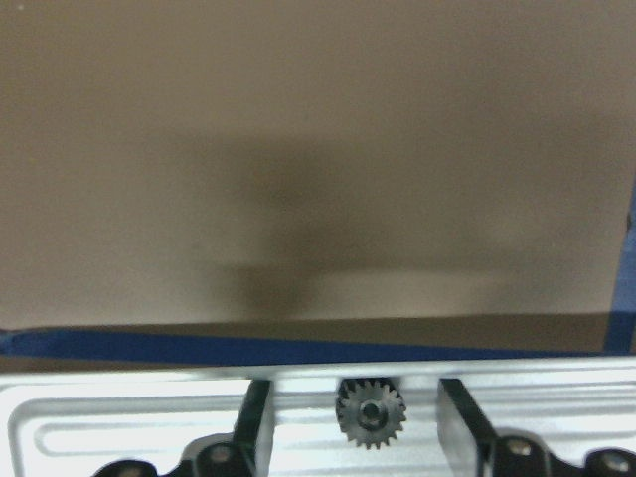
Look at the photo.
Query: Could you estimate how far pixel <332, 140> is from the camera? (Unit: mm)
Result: 141 mm.
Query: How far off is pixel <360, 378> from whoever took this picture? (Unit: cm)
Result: 14.7 cm.
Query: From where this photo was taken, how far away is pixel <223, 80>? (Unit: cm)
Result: 13.6 cm.
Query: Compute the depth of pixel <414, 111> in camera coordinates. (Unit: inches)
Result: 5.5 in.
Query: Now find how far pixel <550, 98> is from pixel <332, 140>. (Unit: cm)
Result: 6.8 cm.
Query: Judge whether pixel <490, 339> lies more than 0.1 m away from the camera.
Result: Yep.
